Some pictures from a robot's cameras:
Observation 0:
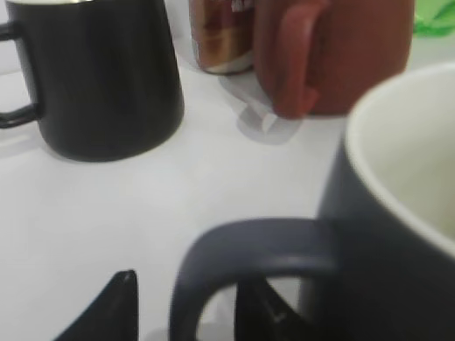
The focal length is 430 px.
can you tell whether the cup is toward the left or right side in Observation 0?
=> left
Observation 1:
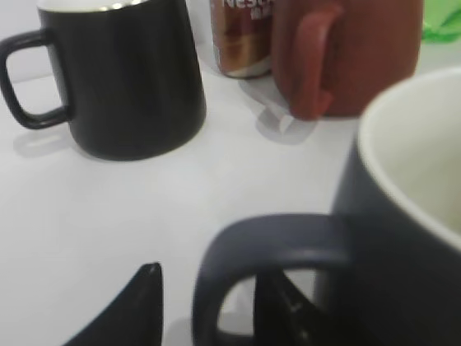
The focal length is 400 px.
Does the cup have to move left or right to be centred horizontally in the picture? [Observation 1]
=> right
